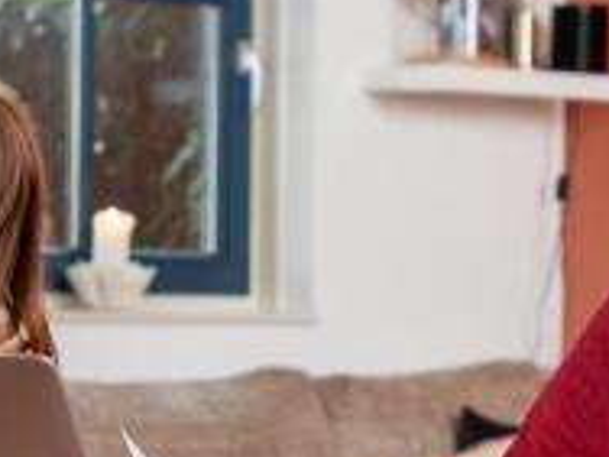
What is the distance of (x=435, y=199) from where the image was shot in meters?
5.81

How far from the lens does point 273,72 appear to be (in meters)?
5.66

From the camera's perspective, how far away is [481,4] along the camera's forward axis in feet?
18.8

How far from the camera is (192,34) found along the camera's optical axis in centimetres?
563

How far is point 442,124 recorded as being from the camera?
19.0ft

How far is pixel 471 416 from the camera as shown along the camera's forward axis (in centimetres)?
537

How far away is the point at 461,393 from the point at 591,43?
2.51 ft

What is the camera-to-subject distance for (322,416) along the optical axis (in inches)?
207

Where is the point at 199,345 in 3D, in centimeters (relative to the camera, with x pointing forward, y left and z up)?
(541, 17, -19)

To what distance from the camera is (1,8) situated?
17.5ft

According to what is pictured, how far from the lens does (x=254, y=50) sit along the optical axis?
5.66 meters

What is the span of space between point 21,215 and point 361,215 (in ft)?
10.3

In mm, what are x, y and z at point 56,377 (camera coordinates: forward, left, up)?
(1221, 92, -56)

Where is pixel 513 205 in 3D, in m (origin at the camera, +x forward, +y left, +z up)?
(5.97, -0.38, 0.04)
